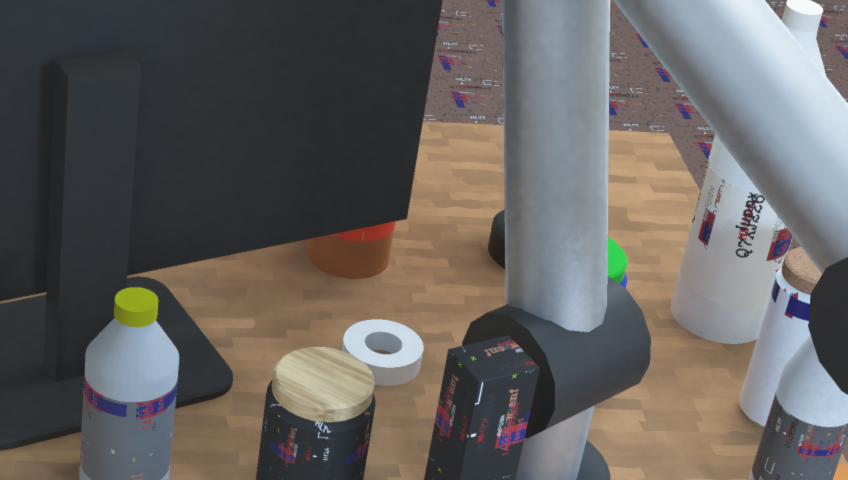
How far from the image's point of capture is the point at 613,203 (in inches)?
69.94

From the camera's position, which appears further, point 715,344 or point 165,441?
point 715,344

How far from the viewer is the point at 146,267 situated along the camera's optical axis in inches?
55.93

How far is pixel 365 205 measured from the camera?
4.959 feet

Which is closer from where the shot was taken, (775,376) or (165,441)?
(165,441)

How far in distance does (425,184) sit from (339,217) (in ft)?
0.868

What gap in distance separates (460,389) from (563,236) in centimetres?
13.3

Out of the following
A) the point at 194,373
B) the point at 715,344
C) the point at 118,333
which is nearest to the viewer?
the point at 118,333

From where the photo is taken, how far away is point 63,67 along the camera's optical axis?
126.5 cm

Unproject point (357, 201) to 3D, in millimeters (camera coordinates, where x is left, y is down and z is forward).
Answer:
(56, -32, 1504)

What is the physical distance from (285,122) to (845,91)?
2.677 m

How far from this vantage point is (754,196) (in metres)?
1.515

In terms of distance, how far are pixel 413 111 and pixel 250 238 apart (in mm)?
171

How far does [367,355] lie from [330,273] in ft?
0.480

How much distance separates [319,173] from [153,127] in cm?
16.7

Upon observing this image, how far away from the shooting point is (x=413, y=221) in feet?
5.557

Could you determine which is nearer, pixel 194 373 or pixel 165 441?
pixel 165 441

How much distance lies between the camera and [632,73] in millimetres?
3804

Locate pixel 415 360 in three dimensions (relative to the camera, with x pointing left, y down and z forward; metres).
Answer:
(0.007, 0.099, 1.475)

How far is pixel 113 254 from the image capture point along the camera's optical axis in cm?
136.1

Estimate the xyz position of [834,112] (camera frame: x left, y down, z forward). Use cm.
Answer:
(-23.9, -7.4, 104.4)

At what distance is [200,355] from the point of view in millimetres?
1454

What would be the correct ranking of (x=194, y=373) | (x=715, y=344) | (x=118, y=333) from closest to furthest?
(x=118, y=333) → (x=194, y=373) → (x=715, y=344)
